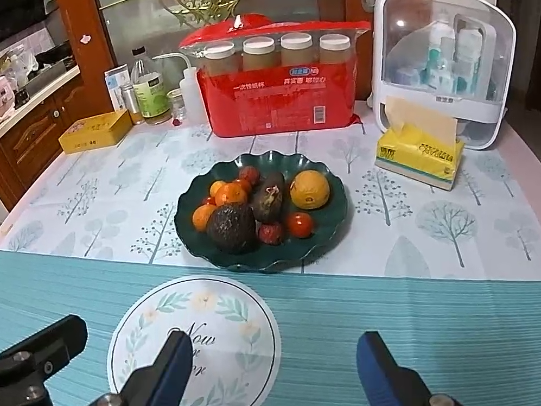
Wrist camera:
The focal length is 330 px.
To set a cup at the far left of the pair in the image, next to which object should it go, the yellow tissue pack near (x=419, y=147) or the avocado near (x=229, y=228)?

The avocado.

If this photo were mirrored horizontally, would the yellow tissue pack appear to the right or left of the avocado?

Left.

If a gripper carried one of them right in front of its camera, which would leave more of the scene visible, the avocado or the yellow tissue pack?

The avocado.

